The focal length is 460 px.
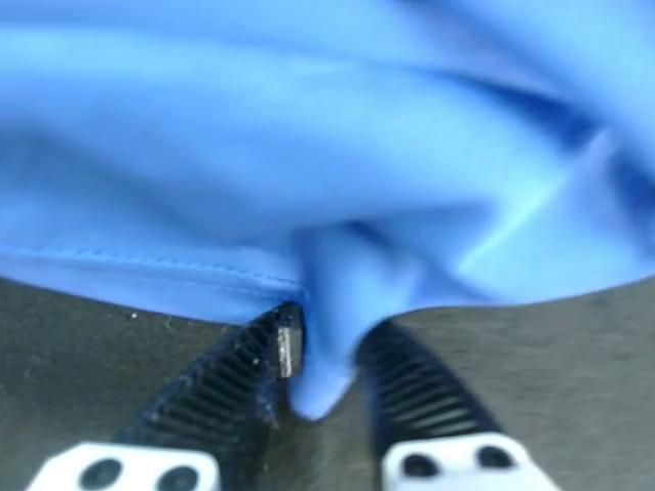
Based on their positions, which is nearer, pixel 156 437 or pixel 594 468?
pixel 156 437

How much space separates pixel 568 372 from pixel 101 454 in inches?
4.43

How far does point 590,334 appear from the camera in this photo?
0.383ft

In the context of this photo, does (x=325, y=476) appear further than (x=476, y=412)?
Yes

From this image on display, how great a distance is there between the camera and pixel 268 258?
128 millimetres

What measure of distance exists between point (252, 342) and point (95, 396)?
0.233 feet

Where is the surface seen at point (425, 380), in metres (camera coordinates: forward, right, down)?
(0.096, 0.020, 0.028)

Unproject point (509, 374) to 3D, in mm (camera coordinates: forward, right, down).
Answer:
(127, 50, 36)

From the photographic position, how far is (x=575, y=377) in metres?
0.12

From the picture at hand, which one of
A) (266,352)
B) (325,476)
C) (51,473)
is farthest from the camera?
(325,476)

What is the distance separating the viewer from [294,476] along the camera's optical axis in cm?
16.3

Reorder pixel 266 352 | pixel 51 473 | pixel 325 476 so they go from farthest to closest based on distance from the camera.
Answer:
pixel 325 476 → pixel 266 352 → pixel 51 473

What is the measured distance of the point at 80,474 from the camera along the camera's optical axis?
72mm

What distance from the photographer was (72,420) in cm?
15.6

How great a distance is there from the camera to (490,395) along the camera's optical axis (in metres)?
0.13

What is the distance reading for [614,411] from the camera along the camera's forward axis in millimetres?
131

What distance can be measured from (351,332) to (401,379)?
24mm

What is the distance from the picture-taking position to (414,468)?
77mm

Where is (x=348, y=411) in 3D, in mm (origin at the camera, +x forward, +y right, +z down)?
(138, 6, 50)

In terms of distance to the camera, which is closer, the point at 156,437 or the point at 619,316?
the point at 156,437

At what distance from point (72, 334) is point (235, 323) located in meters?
0.05

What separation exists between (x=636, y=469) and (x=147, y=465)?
5.93 inches

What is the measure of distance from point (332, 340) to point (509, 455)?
0.06 metres
